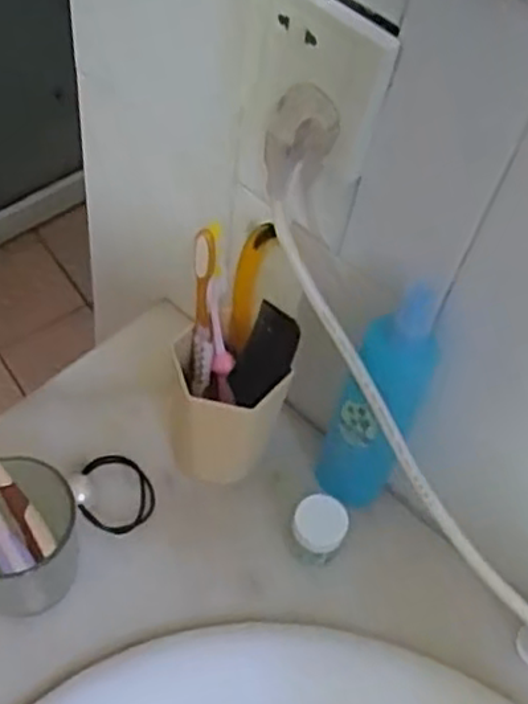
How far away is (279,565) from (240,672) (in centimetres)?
7.5

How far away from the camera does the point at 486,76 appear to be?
1.198ft

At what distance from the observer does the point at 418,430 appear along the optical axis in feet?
1.674

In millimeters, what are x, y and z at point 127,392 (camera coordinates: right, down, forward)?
(-101, 29, 625)

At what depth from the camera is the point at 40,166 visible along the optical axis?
5.481 feet

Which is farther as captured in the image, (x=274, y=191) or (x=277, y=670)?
(x=277, y=670)

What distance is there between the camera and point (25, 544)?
517 mm

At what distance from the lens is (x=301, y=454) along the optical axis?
0.607 metres

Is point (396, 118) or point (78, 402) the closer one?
point (396, 118)

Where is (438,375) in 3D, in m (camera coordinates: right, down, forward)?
(0.097, 0.012, 0.484)

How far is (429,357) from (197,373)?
150mm

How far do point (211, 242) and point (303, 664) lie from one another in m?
0.259

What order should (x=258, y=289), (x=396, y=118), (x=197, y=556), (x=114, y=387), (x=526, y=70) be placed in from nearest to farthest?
(x=526, y=70)
(x=396, y=118)
(x=258, y=289)
(x=197, y=556)
(x=114, y=387)

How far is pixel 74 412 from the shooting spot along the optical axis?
1.987 ft

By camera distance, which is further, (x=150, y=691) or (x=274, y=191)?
(x=150, y=691)

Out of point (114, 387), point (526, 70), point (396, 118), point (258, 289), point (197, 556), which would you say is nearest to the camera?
point (526, 70)

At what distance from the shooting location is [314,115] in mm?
408

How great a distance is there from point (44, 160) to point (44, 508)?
1282mm

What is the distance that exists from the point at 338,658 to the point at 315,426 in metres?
0.153

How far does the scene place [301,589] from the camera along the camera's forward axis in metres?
0.559

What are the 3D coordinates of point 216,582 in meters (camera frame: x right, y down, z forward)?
(-0.032, 0.149, 0.559)

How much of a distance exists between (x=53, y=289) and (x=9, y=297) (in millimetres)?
84

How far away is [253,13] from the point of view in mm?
413
